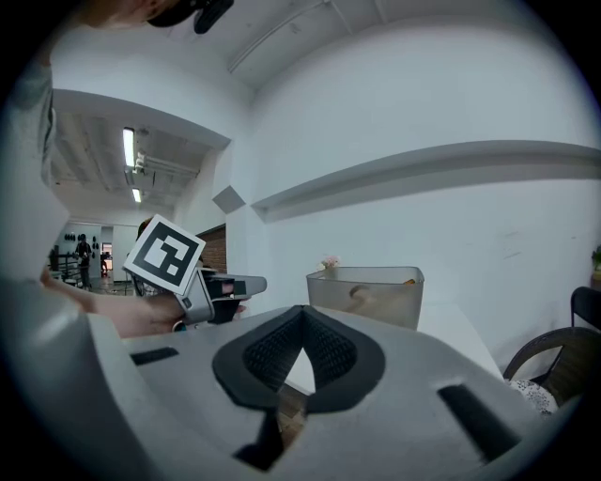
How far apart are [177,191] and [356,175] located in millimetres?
5471

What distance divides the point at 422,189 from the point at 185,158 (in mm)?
4011

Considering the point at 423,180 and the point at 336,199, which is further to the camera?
the point at 336,199

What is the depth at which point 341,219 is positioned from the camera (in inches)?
32.97

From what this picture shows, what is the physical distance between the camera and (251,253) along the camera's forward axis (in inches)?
43.50

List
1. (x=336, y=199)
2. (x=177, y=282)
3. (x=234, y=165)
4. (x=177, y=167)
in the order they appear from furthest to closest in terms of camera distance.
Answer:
(x=177, y=167) > (x=234, y=165) > (x=336, y=199) > (x=177, y=282)

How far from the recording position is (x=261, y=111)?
1197 mm

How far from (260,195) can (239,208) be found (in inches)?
10.39

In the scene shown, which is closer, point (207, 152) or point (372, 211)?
point (372, 211)

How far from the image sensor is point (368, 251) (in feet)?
2.41

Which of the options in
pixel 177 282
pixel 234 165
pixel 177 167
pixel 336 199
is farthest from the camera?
pixel 177 167

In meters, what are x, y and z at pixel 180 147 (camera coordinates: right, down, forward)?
(-2.468, -1.820, 2.079)

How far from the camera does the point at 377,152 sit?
0.57 metres

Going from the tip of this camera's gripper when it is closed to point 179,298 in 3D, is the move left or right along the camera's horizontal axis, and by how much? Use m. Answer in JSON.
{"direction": "left", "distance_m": 0.104}

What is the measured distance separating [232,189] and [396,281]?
1.22 meters

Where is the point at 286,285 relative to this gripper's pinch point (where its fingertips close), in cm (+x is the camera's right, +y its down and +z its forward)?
(-10.9, 32.4, 96.7)

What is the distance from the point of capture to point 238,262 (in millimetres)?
1149

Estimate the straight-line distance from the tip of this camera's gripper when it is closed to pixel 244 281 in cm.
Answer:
10.2

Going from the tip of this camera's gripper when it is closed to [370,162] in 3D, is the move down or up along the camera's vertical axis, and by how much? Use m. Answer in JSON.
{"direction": "up", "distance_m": 0.414}

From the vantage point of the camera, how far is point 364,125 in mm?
598

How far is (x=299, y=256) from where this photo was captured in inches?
39.93

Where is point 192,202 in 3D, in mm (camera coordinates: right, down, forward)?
(-2347, -747, 2580)

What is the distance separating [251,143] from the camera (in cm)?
121.2

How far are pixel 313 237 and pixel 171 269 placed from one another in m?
0.87

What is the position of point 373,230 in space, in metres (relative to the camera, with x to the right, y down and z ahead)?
(0.391, -0.035, 0.724)

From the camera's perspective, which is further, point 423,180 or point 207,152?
point 207,152

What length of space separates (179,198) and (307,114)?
5461 mm
